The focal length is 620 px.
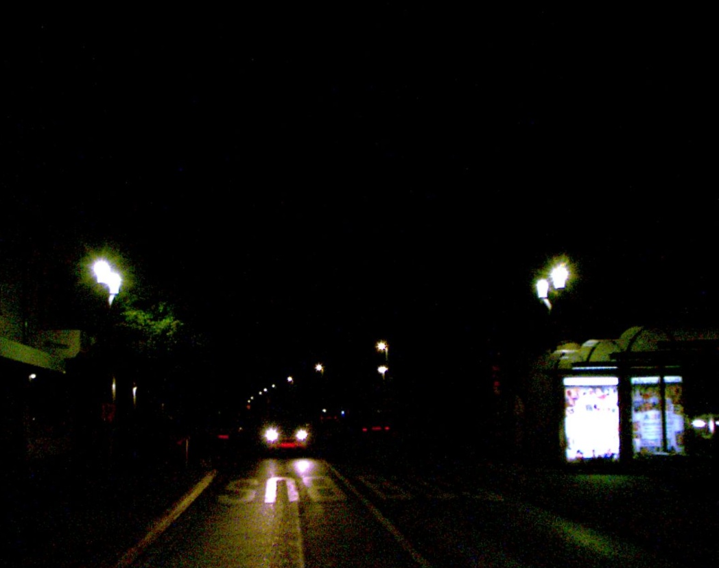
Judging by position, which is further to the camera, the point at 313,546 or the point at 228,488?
the point at 228,488

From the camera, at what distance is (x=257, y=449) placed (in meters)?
25.0

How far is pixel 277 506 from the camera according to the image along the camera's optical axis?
1024 centimetres

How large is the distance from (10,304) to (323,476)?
33.2 feet

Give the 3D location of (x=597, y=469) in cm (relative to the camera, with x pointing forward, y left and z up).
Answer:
(1387, -522, -407)

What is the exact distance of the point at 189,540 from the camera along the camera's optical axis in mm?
7569

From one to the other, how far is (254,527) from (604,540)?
466cm

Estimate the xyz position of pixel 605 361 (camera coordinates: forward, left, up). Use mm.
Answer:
(12982, -4845, -1587)

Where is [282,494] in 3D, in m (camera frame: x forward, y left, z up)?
(11.59, 1.47, -4.05)

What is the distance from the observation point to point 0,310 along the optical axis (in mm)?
16231

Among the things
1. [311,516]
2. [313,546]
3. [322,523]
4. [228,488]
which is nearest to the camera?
[313,546]

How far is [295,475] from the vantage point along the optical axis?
48.9 feet

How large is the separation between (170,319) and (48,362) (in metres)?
3.58

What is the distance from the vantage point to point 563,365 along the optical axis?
46.8 ft

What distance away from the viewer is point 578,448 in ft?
45.9

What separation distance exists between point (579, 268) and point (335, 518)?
4064 cm

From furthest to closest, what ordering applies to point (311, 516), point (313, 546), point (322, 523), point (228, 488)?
point (228, 488) → point (311, 516) → point (322, 523) → point (313, 546)

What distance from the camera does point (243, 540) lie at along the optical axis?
7.52 m

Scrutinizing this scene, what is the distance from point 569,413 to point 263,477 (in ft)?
24.0

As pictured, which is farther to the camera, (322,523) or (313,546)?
(322,523)

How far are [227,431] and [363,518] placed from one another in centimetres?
2181

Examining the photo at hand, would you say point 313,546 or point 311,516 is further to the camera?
point 311,516

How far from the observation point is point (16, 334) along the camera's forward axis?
17070 mm
